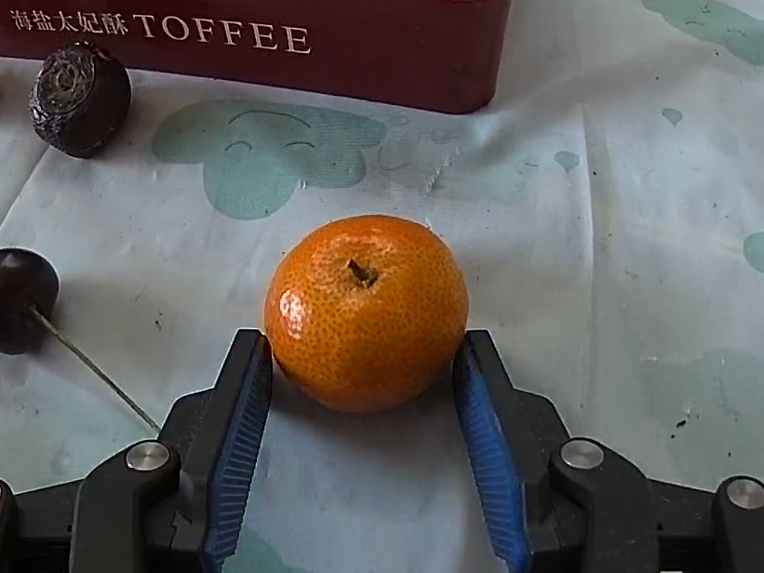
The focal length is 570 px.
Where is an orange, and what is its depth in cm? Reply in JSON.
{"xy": [364, 306], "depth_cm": 10.3}
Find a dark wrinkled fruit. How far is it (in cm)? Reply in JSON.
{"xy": [80, 96], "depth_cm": 15.8}
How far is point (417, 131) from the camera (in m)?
0.17
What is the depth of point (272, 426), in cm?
12.0
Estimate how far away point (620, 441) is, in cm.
11.4
